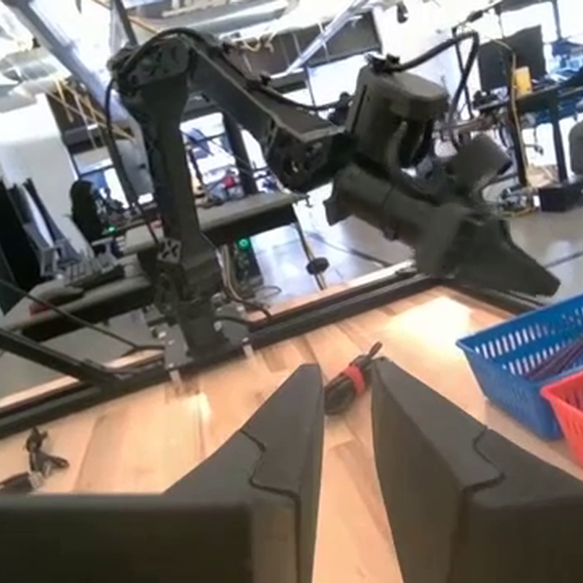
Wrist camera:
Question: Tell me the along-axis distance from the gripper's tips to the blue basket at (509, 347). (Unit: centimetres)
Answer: The gripper's remaining advance to be level with the blue basket at (509, 347) is 33.4 centimetres.

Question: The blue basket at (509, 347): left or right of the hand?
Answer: For alignment with the blue basket at (509, 347), the direction of travel is right.

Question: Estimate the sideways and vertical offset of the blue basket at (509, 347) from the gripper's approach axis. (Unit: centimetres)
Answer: The alignment correction needed for the blue basket at (509, 347) in the gripper frame is 17.9 centimetres right and 15.5 centimetres down.

